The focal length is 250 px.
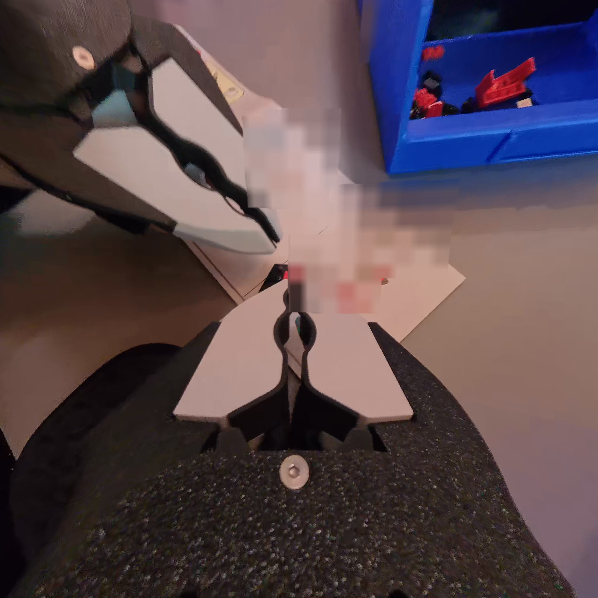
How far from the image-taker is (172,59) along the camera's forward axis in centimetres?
11.4

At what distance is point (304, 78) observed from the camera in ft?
0.742

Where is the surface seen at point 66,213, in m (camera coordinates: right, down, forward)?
(-0.186, -0.068, 0.201)

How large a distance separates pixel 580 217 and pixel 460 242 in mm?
89

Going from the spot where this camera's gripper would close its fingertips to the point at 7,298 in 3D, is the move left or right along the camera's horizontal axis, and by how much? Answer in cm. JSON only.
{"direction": "left", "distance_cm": 21.4}

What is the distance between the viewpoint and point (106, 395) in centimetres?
14.8

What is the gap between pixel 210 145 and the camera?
0.123m

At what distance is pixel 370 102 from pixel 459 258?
15.5 cm

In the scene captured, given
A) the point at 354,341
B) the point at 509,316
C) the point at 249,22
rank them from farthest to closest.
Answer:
the point at 249,22 > the point at 509,316 > the point at 354,341

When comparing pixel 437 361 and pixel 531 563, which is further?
pixel 437 361

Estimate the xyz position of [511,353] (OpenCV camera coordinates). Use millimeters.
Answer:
(135, 35, 160)

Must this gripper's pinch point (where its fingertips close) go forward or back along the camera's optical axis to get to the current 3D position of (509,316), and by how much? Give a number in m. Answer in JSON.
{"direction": "forward", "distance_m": 0.022}

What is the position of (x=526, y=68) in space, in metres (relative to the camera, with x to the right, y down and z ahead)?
(0.170, -0.172, 0.188)

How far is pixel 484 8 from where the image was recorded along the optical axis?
0.204 meters

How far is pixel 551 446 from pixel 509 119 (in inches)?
7.47

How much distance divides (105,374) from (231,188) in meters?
0.134

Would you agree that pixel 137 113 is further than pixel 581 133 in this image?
No

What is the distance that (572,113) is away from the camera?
140 millimetres

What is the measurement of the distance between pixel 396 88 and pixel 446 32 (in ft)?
0.482

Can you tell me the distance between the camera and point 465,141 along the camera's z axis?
0.148 meters

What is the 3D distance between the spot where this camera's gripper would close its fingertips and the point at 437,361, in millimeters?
105

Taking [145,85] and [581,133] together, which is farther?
[581,133]

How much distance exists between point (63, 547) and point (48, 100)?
0.132 meters

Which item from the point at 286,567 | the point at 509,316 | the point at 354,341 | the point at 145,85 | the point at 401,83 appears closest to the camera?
the point at 286,567

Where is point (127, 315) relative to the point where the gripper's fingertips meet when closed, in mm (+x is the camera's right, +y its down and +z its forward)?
(-120, 22, 34)

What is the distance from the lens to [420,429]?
61 mm

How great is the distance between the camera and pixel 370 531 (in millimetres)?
42
